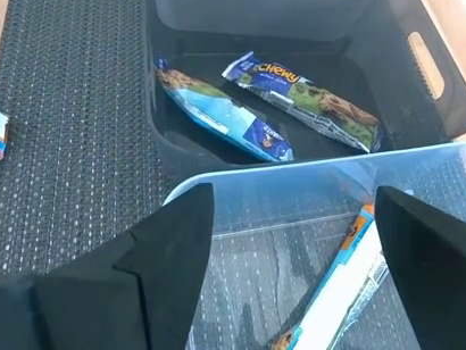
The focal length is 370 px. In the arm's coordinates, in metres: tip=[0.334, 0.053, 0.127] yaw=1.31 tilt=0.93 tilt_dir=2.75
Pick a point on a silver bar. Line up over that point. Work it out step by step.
Silver bar: at (336, 281)
Spot straight below the gripper: (241, 294)
Gap right in the picture ≈ 0.053 m
Gap up in the picture ≈ 0.006 m
Picture right, in the arm's axes = (cos(yaw), sin(yaw)) = (cos(1.31), sin(1.31)) = (0.258, 0.966)
Picture up, in the arm's axes = (-sin(yaw), cos(yaw)) = (-0.966, 0.258)
Move = gap right × picture right + gap up × picture up = 0.053 × (0.258, 0.966) + 0.006 × (-0.966, 0.258) = (0.008, 0.053) m
New position = tip + move = (0.334, 0.053) + (0.008, 0.053) = (0.342, 0.106) m
Length of the move = √(0.008² + 0.053²) = 0.054 m
Lined up before moving (within 0.02 m)? 0.054 ≥ 0.02, so no
